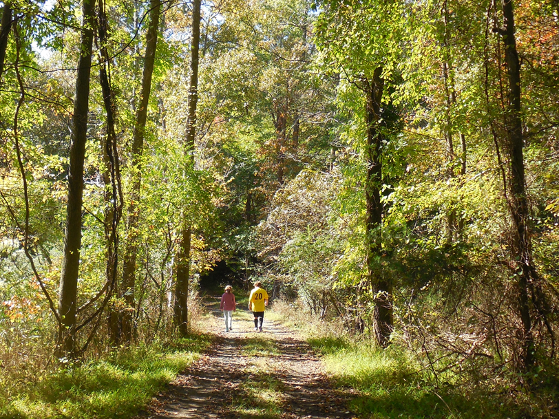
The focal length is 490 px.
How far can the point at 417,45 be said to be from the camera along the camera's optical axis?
8556 millimetres

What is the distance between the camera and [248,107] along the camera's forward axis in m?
27.9

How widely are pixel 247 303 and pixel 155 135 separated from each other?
67.4 ft

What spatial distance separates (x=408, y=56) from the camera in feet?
32.8

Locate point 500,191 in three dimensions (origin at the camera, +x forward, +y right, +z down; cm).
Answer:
(728, 314, -27)

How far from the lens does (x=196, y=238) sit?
53.9 feet

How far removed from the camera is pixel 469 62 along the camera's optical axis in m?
7.47

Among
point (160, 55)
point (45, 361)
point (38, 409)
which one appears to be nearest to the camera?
point (38, 409)

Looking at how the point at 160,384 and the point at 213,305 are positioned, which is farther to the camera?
the point at 213,305

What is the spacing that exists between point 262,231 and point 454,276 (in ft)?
51.5

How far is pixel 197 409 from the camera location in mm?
7496

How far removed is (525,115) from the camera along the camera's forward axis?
21.8 feet

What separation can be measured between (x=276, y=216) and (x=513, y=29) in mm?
14254

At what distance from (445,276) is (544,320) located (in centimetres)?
147

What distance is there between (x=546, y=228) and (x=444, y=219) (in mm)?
1864

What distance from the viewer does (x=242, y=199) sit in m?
34.4

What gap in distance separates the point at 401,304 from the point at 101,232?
660 centimetres

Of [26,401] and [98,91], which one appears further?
[98,91]

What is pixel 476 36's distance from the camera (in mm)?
7192

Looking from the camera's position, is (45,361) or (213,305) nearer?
(45,361)

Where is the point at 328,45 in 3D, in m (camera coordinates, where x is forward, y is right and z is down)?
(8.36, 0.83, -2.84)

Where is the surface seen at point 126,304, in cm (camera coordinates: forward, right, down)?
(1110, -354, 218)

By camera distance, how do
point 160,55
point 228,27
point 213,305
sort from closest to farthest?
point 160,55, point 228,27, point 213,305
